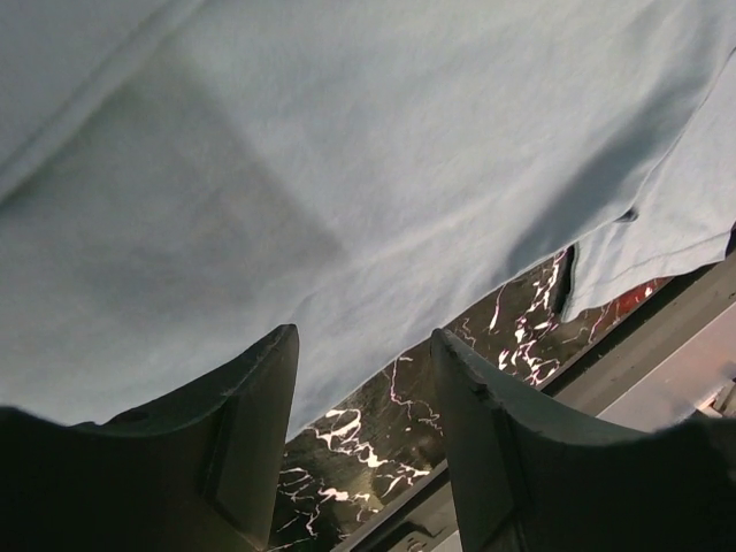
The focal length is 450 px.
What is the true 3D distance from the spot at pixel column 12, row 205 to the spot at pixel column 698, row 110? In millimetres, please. 303 millimetres
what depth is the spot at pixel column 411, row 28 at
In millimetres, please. 135 millimetres
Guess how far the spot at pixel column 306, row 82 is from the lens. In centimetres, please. 12.9 centimetres
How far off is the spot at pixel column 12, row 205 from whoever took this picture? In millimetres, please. 110 millimetres
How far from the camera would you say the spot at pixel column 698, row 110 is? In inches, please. 9.3 inches
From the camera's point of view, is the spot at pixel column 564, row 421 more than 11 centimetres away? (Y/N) N
